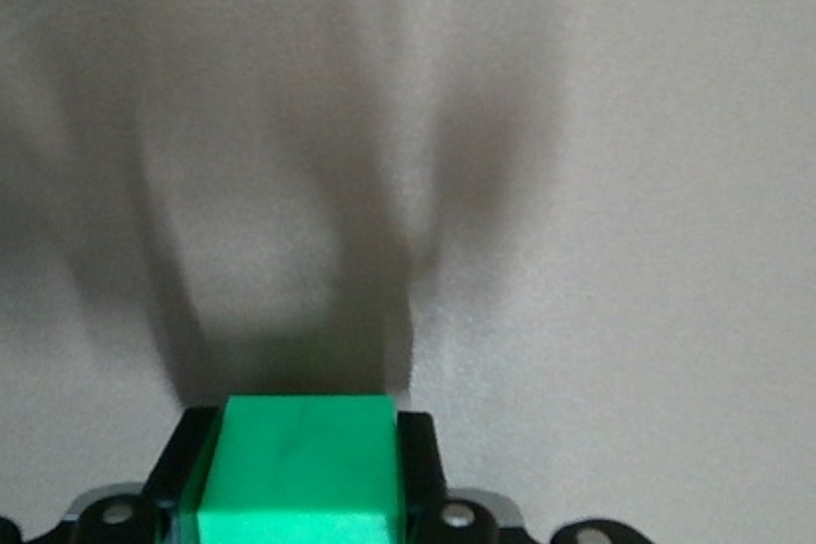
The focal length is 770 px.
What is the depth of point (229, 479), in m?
0.137
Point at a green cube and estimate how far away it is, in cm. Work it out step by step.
Position in the image: (302, 495)
Edges: (199, 529), (402, 526)
Apparent size = √((402 - 199)² + (529 - 526)²) = 203 px
Actual size ≈ 3.4 cm
Depth = focal length × actual size / apparent size = 770 × 3.4 / 203 = 12.9 cm
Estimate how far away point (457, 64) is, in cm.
14.1
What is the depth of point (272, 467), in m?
0.139
